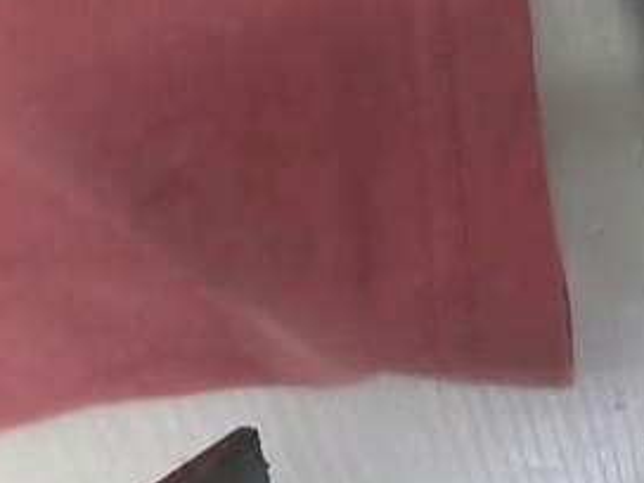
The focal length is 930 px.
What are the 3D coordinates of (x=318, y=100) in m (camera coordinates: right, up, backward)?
(0.000, 0.023, -0.152)

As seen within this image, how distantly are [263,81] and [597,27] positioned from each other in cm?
5.4

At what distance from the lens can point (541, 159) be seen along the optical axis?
0.150 meters

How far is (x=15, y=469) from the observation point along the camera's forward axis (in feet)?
0.636

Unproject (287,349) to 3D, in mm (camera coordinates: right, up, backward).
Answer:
(-6, -20, -170)

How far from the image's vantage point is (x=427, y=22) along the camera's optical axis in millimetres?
146

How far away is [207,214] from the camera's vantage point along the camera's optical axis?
0.532 ft

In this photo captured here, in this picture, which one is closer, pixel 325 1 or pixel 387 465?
pixel 325 1

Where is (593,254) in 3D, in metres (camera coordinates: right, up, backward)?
(0.047, -0.002, -0.155)

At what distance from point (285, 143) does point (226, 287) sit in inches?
1.15

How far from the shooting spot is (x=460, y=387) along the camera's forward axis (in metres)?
0.170

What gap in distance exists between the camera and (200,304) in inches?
6.66

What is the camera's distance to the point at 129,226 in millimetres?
166

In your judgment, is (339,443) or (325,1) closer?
(325,1)

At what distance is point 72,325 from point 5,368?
18mm

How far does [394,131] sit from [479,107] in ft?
0.047

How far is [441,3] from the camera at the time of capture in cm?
14.4

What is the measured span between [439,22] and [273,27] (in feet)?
0.085

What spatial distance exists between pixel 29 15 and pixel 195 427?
0.079m

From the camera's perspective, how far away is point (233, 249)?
164 millimetres
